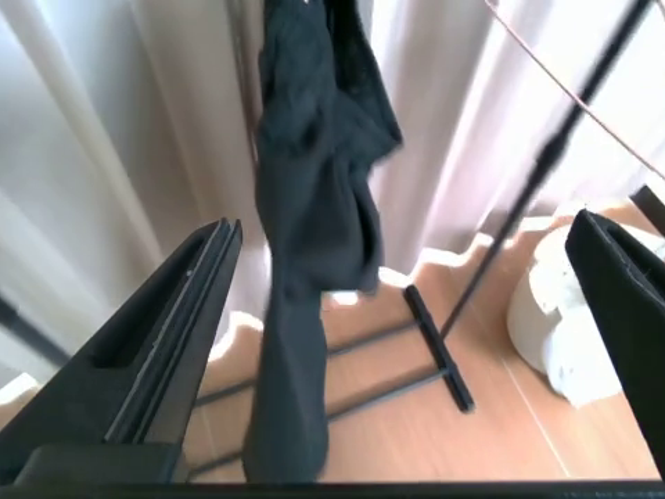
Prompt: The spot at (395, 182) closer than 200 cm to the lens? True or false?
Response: True.

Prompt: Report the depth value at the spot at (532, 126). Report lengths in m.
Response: 1.026 m.

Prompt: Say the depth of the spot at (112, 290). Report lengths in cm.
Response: 96.8 cm.

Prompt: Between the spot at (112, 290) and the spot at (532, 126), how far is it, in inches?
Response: 39.2 in.

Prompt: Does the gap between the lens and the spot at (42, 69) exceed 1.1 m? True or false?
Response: False.

